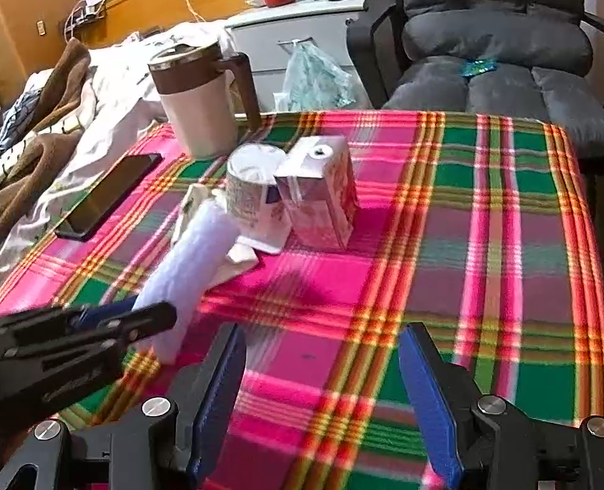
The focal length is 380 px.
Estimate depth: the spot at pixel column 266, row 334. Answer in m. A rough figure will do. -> 0.24 m
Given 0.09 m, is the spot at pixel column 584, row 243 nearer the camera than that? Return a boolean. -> false
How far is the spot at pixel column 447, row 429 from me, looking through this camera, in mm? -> 70 mm
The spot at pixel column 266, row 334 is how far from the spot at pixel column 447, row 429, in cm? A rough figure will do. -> 18 cm
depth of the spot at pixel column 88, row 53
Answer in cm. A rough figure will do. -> 130 cm
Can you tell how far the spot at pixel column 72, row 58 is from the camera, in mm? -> 1218 mm
